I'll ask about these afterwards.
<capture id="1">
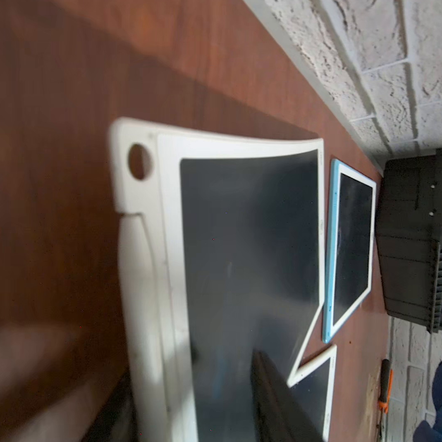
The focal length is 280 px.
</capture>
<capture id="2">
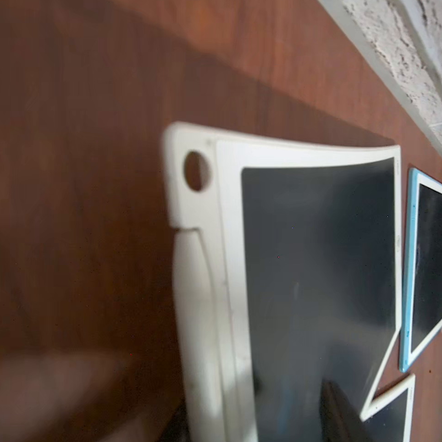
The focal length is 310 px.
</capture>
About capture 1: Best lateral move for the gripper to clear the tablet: left.
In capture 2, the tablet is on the right.
